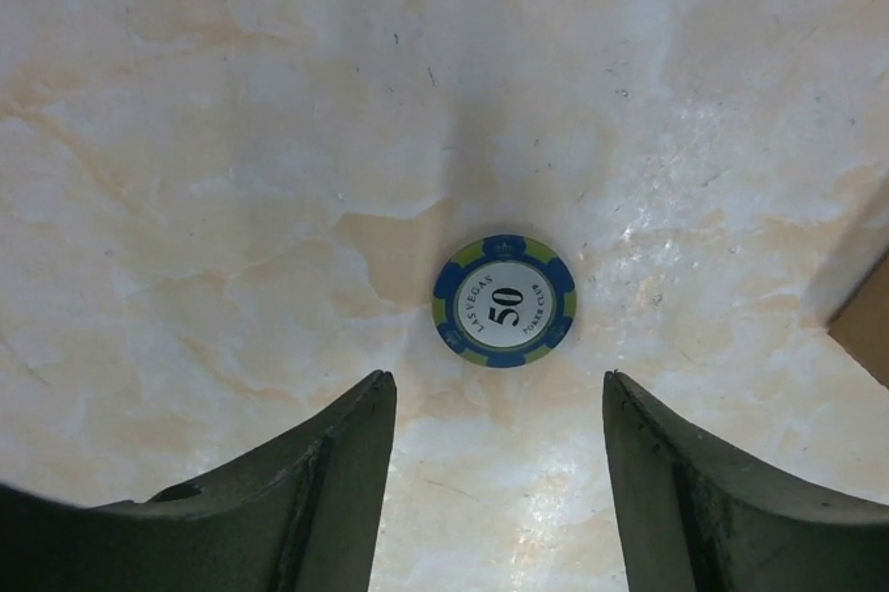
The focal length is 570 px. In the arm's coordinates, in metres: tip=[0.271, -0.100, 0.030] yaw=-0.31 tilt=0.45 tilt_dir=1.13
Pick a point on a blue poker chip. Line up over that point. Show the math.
Blue poker chip: at (506, 288)
Where the gripper would land: (494, 358)
Offset right in the image ≈ 0.002 m
Offset up in the image ≈ 0.022 m
Image right, in the arm's axes = (cos(yaw), sin(yaw)) = (cos(-0.31), sin(-0.31)) = (0.952, -0.305)
Image up, in the arm's axes = (-sin(yaw), cos(yaw)) = (0.305, 0.952)
Move = offset right × image right + offset up × image up = 0.002 × (0.952, -0.305) + 0.022 × (0.305, 0.952) = (0.009, 0.020) m
New position = tip + move = (0.271, -0.100) + (0.009, 0.020) = (0.280, -0.080) m
Length of the move = √(0.009² + 0.020²) = 0.022 m
Lined up to begin with (within 0.02 m)? 0.022 ≥ 0.02, so no
